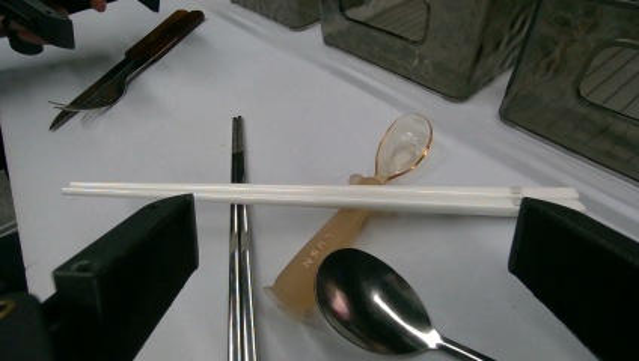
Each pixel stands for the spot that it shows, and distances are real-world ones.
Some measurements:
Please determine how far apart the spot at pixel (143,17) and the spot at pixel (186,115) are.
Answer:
roughly 0.247 metres
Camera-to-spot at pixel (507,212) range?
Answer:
roughly 0.157 metres
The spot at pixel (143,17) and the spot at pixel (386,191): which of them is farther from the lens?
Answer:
the spot at pixel (143,17)
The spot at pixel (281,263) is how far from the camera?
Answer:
roughly 0.156 metres
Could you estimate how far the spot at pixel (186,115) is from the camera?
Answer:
roughly 0.251 metres
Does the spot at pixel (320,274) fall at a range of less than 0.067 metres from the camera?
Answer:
no
